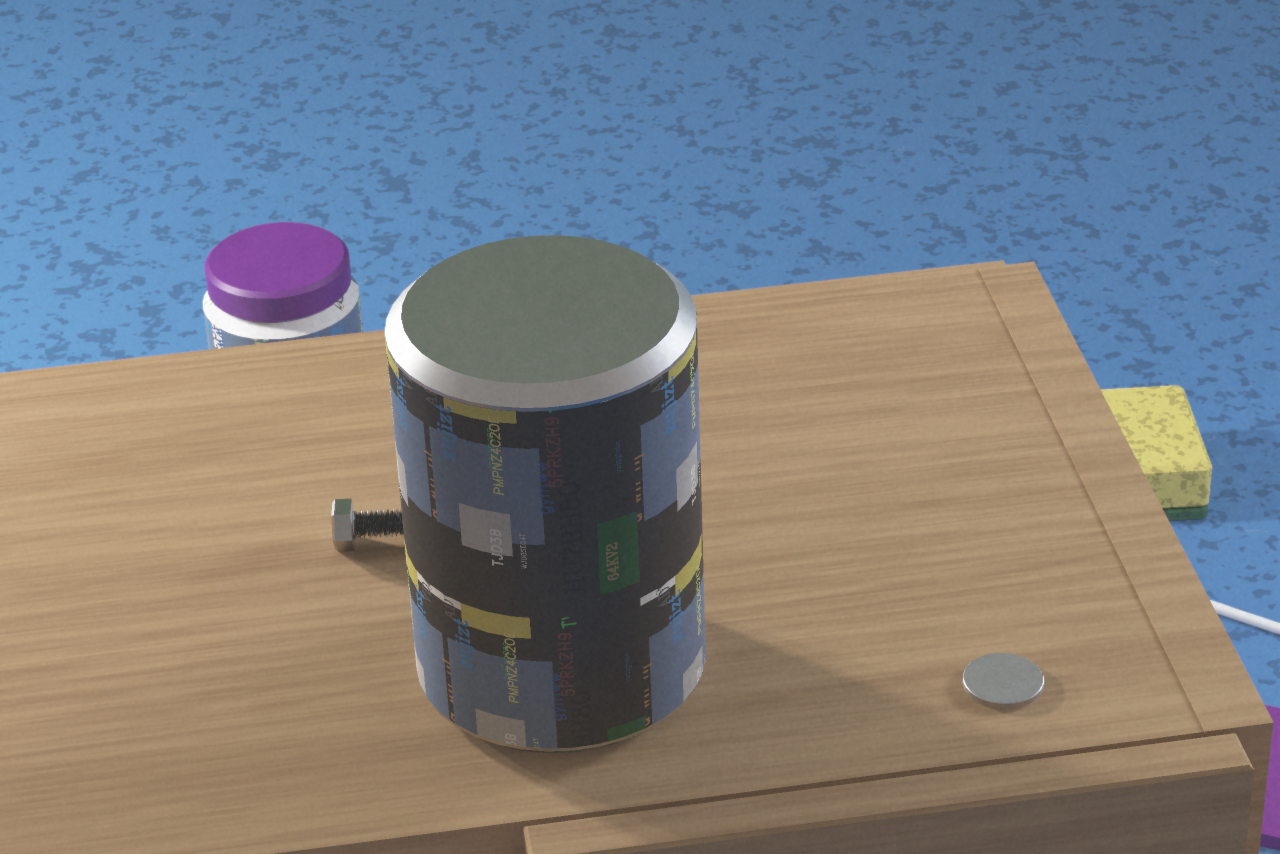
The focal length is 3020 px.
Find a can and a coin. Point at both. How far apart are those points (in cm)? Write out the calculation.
Can: at (550, 490), depth ≈ 69.9 cm
Coin: at (1003, 680), depth ≈ 76.4 cm
Gap across the image ≈ 12.3 cm
Depth gap = 76.4 - 69.9 = 6.5 cm
Straight-line distance = √(gap across the image² + depth gap²) = √(12.3² + 6.5²) = 13.9 cm
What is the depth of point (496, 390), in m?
0.688
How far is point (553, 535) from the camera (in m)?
0.707
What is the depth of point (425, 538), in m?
0.725
